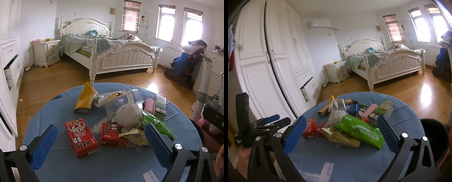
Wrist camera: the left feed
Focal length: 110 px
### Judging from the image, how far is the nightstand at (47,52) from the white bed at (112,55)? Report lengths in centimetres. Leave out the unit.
150.7

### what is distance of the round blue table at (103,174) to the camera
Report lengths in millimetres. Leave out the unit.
160

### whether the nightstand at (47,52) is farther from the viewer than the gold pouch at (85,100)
Yes

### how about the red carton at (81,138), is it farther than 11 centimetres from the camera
Yes

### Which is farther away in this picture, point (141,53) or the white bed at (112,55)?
point (141,53)

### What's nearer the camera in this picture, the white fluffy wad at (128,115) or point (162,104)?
white fluffy wad at (128,115)

